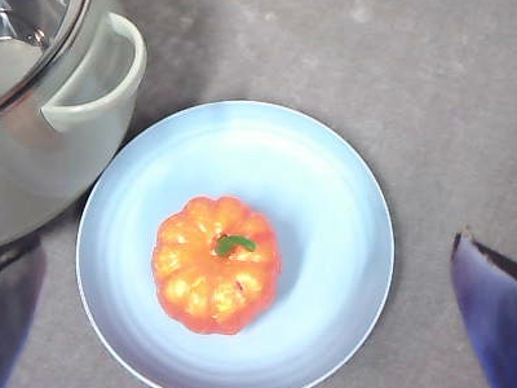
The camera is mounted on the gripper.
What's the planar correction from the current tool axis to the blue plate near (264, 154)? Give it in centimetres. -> 1.1 cm right and 9.3 cm down
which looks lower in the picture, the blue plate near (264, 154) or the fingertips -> The fingertips
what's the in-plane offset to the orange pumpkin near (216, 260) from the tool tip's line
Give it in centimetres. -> 1.9 cm left and 11.4 cm down
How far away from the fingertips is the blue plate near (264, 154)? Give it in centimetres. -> Approximately 29.0 cm
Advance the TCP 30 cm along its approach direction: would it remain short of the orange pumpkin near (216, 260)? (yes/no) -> No
